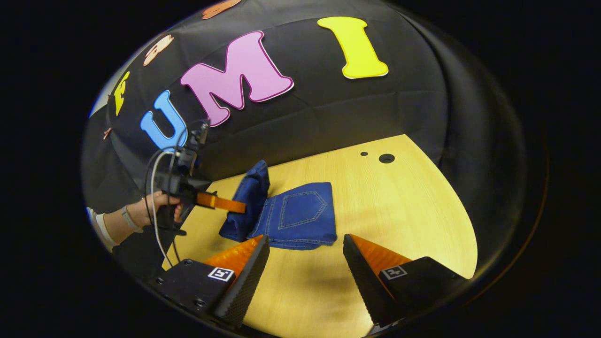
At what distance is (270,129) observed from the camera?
53.5cm

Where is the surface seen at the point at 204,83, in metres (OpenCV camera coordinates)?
(-0.349, -0.365, 0.361)

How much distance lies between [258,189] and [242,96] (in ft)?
1.18

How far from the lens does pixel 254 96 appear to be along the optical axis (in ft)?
1.39

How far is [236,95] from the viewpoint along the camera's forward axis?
0.41 m

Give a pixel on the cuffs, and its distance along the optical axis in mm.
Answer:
[251, 190], 384 mm

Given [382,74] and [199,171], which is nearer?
[382,74]

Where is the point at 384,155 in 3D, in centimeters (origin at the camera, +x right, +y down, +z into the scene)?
(27.9, -6.7, 44.7)

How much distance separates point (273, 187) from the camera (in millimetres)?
576

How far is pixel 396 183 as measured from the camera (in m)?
0.34

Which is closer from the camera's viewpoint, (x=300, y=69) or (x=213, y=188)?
(x=300, y=69)

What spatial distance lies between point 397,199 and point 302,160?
1.413 ft

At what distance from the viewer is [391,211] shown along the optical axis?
0.941ft

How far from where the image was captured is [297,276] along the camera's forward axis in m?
0.25

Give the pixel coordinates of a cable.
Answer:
(156,225)

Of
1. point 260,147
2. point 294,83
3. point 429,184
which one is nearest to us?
point 429,184

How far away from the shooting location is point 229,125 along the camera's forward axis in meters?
0.51

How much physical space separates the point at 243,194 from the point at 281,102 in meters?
0.35

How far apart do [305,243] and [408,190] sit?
28.8 centimetres
